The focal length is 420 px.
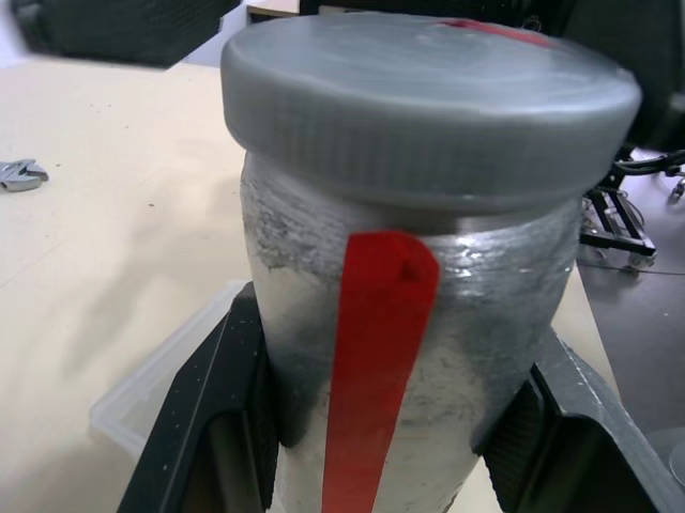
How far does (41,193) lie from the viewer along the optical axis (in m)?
0.36

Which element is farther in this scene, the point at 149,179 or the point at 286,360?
the point at 149,179

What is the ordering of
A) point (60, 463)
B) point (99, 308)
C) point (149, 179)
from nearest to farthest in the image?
point (60, 463)
point (99, 308)
point (149, 179)

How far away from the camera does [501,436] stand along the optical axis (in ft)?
0.23

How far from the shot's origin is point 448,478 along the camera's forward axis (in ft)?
0.23

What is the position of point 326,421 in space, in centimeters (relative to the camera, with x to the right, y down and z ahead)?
(-0.2, 2.4, 6.2)

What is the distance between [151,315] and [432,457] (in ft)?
0.77

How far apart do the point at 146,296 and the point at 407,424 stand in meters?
0.25

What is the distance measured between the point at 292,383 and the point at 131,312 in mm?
235

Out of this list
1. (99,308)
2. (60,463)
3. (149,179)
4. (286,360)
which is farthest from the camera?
(149,179)

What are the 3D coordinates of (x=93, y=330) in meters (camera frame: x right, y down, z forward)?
(-0.148, 0.043, 0.249)

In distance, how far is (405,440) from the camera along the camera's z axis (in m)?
0.06

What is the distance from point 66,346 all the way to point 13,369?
0.03 metres

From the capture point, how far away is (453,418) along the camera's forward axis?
6.0 centimetres

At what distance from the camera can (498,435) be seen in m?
0.07

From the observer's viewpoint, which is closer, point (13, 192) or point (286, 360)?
point (286, 360)

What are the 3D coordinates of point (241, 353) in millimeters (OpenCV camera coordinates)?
(-16, 15, 65)

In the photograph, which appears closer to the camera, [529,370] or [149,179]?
[529,370]

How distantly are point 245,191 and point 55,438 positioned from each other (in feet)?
0.67

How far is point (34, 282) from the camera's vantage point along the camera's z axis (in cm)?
27.8

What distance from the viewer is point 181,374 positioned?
6.4 centimetres

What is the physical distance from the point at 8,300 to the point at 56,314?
0.04 meters

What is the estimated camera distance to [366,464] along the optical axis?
0.07 meters
